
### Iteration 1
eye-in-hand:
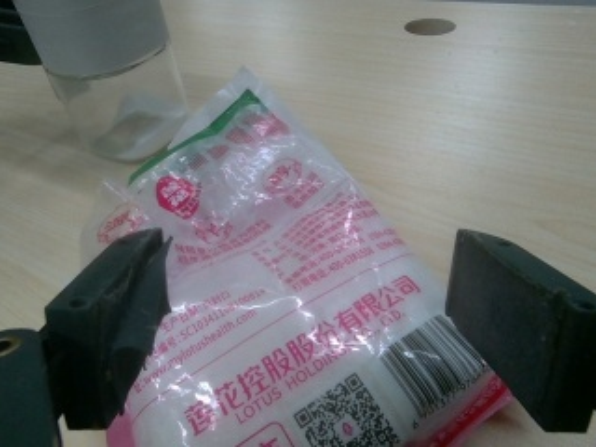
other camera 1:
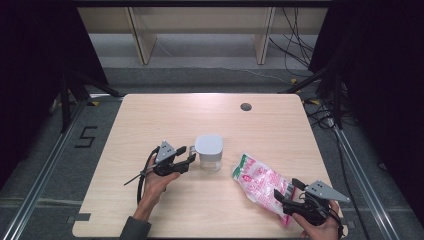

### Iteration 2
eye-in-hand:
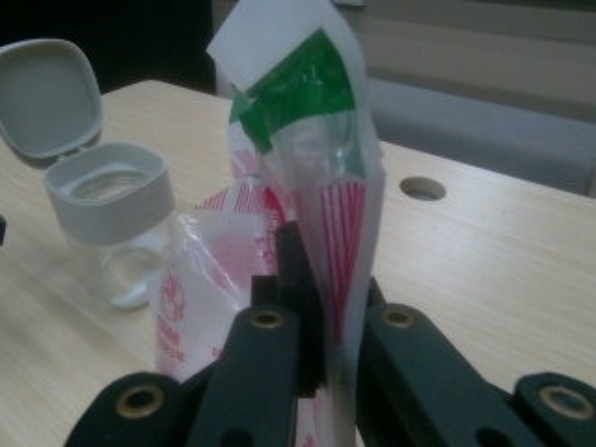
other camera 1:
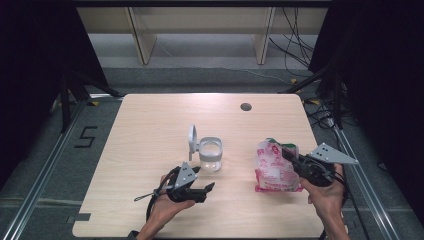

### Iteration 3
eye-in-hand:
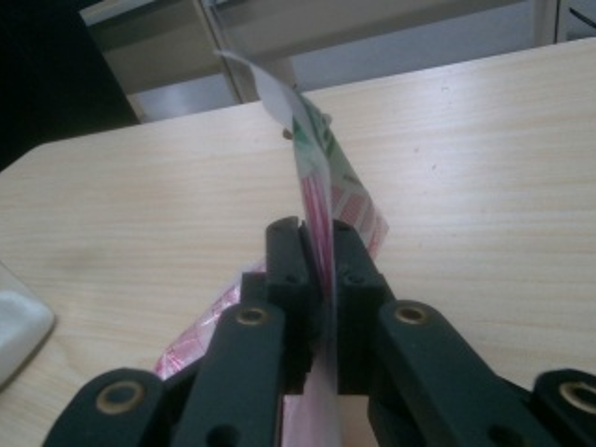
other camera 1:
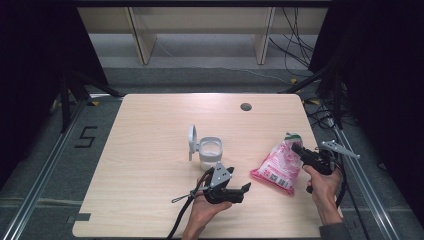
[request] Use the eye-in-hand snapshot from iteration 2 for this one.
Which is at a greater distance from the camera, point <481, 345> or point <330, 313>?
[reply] Seen from the camera, of point <481, 345> and point <330, 313> the further one is point <481, 345>.
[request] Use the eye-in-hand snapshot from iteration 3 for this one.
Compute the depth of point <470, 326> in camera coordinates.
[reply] The distance from the camera to point <470, 326> is 19.0 centimeters.
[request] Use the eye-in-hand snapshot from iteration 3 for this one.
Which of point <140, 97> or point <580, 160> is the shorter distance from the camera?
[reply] Between point <140, 97> and point <580, 160>, the one that comes first in depth is point <580, 160>.
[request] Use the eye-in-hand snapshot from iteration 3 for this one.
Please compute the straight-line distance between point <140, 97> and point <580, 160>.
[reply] The real-world distance between point <140, 97> and point <580, 160> is approximately 248.8 centimeters.
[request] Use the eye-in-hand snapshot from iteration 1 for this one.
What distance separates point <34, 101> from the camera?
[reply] Measured from the camera, point <34, 101> is 37.8 centimeters away.
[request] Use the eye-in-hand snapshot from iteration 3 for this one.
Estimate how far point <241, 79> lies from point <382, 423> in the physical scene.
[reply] The segment joining point <382, 423> and point <241, 79> has a length of 187.4 centimeters.
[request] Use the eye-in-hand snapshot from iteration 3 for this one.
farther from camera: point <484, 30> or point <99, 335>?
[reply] Checking point <484, 30> against point <99, 335>, the farther from the camera turns out to be point <484, 30>.
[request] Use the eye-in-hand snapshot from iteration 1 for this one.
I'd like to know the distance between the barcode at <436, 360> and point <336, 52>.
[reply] The distance of the barcode at <436, 360> from point <336, 52> is about 34.5 centimeters.
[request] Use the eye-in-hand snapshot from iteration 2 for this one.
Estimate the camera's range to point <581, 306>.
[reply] The distance from the camera to point <581, 306> is 33.2 centimeters.
